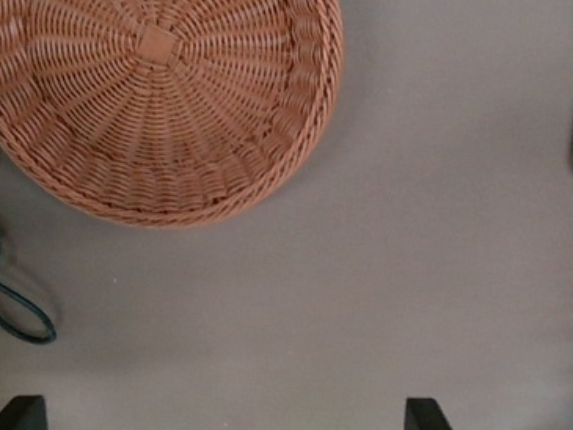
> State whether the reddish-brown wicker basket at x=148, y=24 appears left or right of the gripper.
Pretty sure it's left.
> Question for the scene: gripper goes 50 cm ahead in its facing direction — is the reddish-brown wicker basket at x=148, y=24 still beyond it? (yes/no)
No
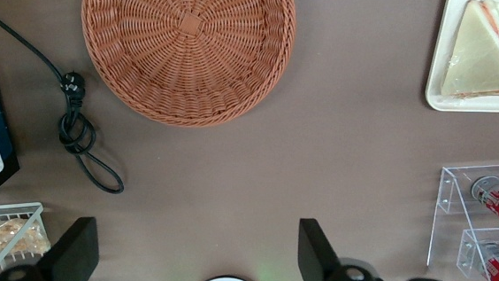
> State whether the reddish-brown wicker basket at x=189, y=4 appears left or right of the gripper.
Pretty sure it's left.
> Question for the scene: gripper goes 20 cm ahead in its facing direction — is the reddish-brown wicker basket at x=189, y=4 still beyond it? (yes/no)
Yes
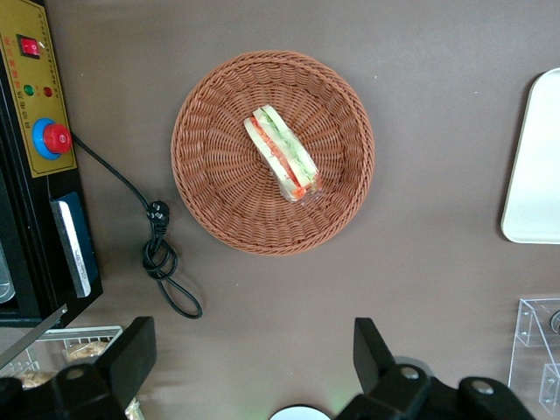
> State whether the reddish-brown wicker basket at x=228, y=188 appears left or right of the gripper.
Pretty sure it's left.
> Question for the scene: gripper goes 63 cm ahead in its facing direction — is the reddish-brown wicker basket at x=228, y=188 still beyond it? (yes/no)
No
